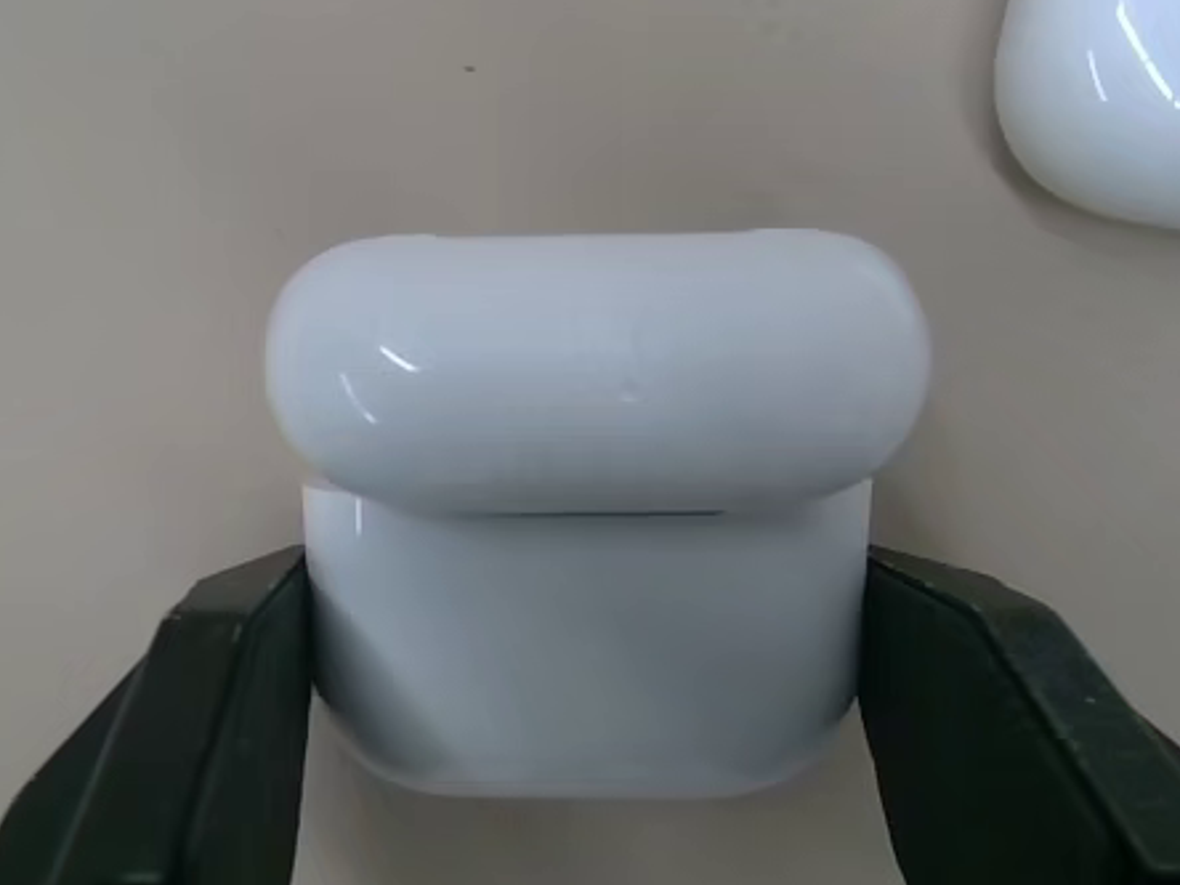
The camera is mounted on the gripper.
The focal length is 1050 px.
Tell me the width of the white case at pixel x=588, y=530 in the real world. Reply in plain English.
2 in wide.

